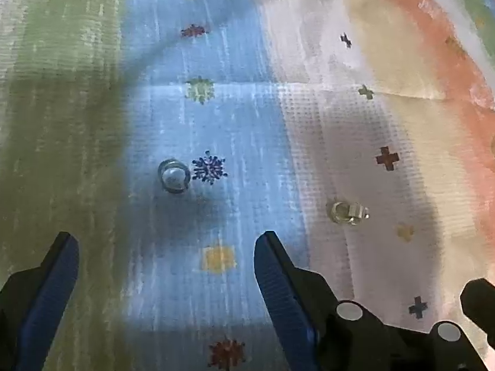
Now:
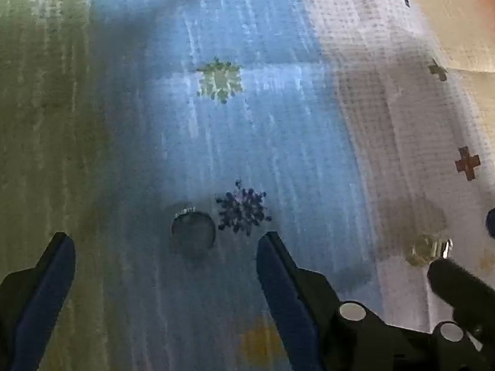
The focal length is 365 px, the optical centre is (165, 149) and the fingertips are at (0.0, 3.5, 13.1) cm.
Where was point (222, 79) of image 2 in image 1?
[202, 89]
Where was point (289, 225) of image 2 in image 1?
[239, 181]
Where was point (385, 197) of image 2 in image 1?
[311, 173]
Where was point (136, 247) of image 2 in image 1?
[138, 185]
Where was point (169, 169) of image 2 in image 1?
[163, 139]
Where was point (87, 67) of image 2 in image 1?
[116, 76]
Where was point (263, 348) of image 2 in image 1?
[218, 261]
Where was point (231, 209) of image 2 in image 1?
[201, 167]
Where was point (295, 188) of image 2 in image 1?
[245, 159]
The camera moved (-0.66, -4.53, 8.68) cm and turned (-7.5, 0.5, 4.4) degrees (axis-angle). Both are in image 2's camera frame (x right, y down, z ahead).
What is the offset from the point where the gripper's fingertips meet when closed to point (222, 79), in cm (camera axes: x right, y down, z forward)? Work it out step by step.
Same point in image 1: (202, 89)
Lens distortion: small
Corrected for the turn = (202, 89) rotated by (7.5, -0.5, -4.4) degrees = (193, 36)
Parallax in y = 36 - 79 = -43 px
Pixels from centre = 36 - 149 = -113 px
Depth = (focal length · move down - pixels from centre · move ahead) / parallax = (365 · (-4.53) - (-113) · 8.68) / (-43) = (-1653.45 - (-980.84)) / (-43) = -672.61 / (-43) = 15.6 cm
Right of the camera = (x - centre x) · depth / focal length = (222 - 165) · 15.6 / 365 = 2.4 cm
Down from the camera = (y - centre y) · depth / focal length = (79 - 149) · 15.6 / 365 = -3.0 cm
Offset = (right, down, depth) - fingertips = (2.4, -3.0, 15.6) - (0.0, 3.5, 13.1) = (2.4, -6.5, 2.5) cm
Would closing now pinch that exact spot? no
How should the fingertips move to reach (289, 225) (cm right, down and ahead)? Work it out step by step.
Same point in image 1: (239, 181)
Lens distortion: small
Corrected for the turn = (239, 181) rotated by (7.5, -0.5, -4.4) degrees = (236, 128)
Parallax in y = 128 - 225 = -97 px
Pixels from centre = 128 - 149 = -21 px
Depth = (focal length · move down - pixels from centre · move ahead) / parallax = (365 · (-4.53) - (-21) · 8.68) / (-97) = (-1653.45 - (-182.28)) / (-97) = -1471.17 / (-97) = 15.2 cm
Right of the camera ≈ 5.5 cm
Down from the camera ≈ 3.3 cm
Offset = (right, down, depth) - fingertips = (5.5, 3.3, 15.2) - (0.0, 3.5, 13.1) = (5.5, -0.2, 2.1) cm
Would closing now pinch that exact spot? no
